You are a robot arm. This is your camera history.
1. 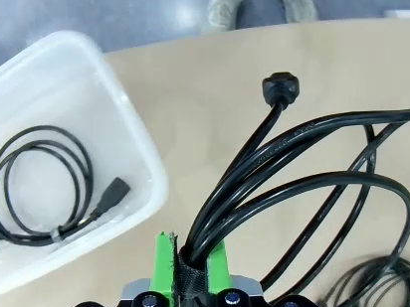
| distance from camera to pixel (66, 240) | 41.8 cm. |
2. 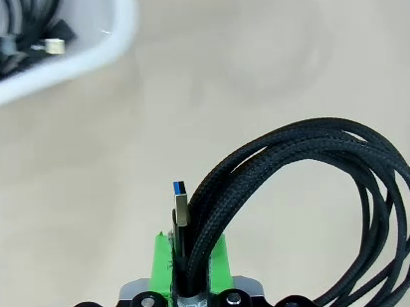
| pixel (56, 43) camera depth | 28.7 cm. |
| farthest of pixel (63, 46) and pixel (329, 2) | Pixel (329, 2). |
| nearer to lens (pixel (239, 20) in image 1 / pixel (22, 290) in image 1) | Pixel (22, 290) in image 1. |
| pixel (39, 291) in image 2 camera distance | 38.5 cm. |
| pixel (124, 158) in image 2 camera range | 35.8 cm. |
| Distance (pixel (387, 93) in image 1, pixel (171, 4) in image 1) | 105.7 cm. |
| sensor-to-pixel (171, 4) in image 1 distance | 129.3 cm. |
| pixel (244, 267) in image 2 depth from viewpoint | 40.7 cm. |
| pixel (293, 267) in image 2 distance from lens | 41.6 cm. |
